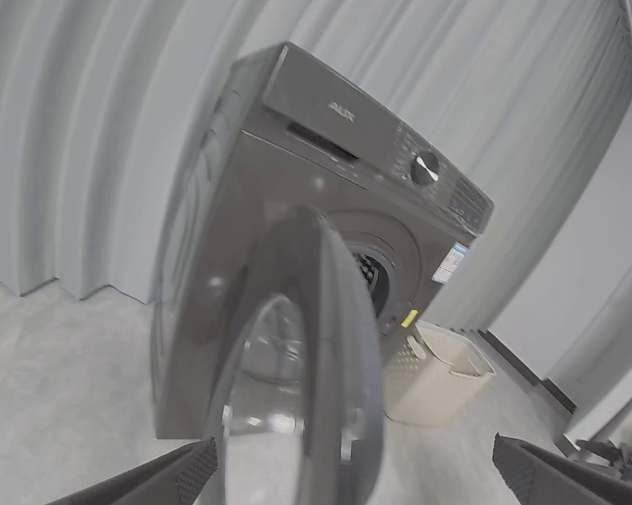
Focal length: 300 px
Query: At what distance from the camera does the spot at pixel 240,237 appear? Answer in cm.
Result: 43.7
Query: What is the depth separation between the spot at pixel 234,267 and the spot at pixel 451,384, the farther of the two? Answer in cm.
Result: 50.7
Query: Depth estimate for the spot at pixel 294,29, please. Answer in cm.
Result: 74.7
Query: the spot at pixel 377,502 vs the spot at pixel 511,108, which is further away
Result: spot at pixel 511,108
